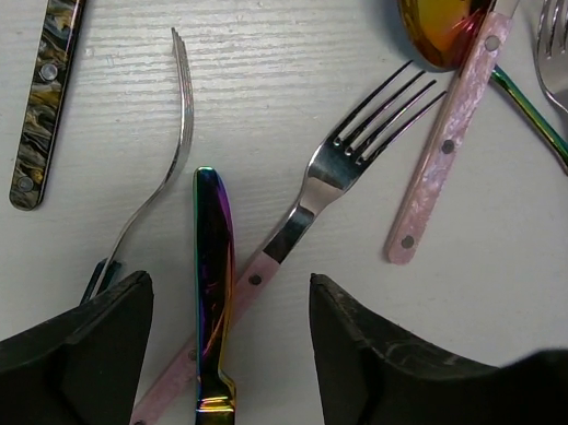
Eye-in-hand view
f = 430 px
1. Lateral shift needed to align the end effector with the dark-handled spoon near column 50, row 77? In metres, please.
0.071m to the left
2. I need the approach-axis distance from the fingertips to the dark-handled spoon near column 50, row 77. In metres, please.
0.072m
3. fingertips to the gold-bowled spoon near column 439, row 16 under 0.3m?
yes
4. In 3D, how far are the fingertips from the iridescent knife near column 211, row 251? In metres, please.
0.035m
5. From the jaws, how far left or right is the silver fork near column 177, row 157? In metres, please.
0.024m to the left
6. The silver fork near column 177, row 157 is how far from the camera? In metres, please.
0.188m
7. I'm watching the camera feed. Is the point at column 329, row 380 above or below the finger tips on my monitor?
below
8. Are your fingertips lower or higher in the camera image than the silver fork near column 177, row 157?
lower
